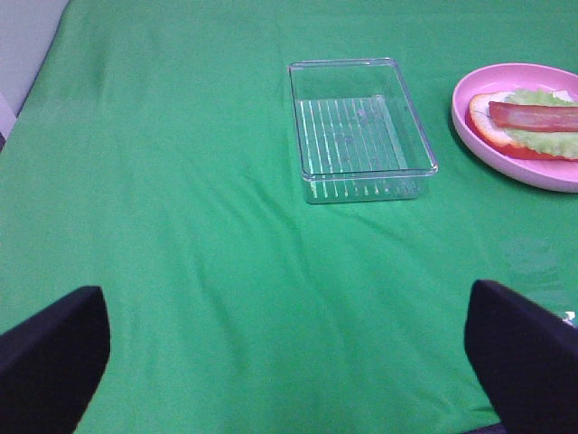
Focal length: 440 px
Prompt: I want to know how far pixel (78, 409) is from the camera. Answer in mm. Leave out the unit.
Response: 104

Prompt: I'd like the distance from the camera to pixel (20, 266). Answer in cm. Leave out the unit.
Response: 41.3

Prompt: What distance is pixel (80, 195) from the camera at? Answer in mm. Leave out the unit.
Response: 468

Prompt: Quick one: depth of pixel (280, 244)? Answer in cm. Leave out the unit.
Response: 43.1

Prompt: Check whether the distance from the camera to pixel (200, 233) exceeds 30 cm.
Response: Yes

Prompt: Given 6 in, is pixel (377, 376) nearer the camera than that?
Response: No

